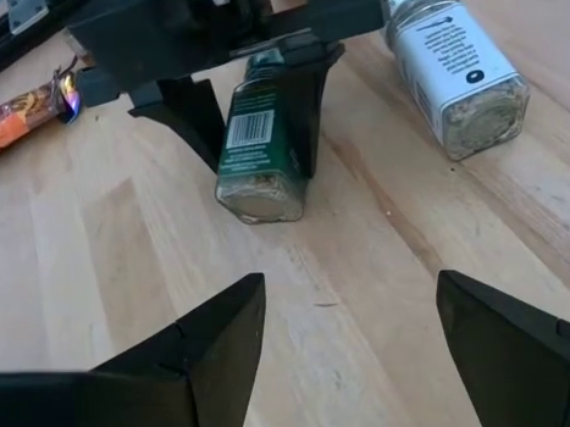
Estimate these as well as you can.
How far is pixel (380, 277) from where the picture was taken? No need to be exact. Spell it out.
Eight inches

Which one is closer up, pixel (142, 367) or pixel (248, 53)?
Pixel (142, 367)

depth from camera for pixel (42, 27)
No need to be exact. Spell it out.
Eighteen inches

